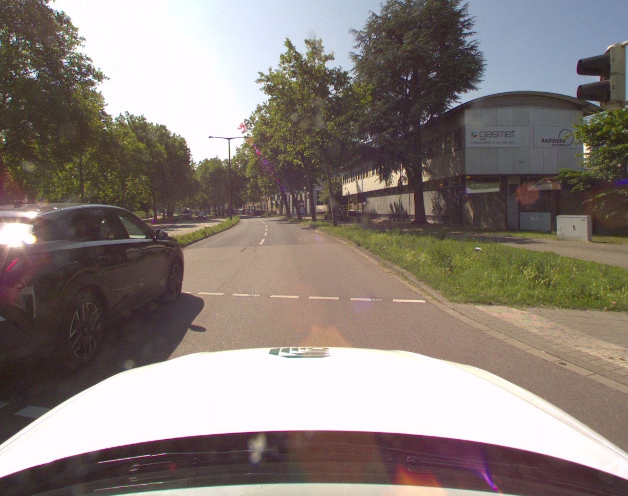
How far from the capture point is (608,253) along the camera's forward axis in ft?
38.8

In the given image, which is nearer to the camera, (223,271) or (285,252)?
(223,271)

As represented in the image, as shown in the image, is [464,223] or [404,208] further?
[404,208]

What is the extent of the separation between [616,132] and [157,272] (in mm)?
18440

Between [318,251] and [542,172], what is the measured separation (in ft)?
72.9

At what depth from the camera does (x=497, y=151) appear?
26425 mm

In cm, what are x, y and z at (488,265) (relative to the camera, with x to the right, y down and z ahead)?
(373, 34, 823)

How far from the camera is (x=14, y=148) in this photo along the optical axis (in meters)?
23.8

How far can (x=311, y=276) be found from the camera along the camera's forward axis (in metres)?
8.26

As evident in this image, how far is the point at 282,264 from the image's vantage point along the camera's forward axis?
10.1 metres

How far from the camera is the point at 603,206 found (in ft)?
63.7

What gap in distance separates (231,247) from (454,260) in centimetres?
923

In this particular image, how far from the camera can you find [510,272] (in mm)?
7142

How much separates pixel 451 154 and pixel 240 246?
2017 centimetres

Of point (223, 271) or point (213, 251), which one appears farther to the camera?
point (213, 251)

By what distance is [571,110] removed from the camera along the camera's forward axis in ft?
88.5

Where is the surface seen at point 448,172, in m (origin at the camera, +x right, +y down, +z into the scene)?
(10.49, -5.86, 28.94)

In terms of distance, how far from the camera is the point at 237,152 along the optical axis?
2416 inches

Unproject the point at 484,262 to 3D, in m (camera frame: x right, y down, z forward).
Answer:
(3.73, 0.28, 8.44)

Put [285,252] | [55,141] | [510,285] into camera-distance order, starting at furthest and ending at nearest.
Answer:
[55,141] → [285,252] → [510,285]

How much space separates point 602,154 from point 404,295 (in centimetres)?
1435

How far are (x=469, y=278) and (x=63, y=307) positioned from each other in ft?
20.4

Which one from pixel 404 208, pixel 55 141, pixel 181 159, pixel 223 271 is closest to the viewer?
pixel 223 271
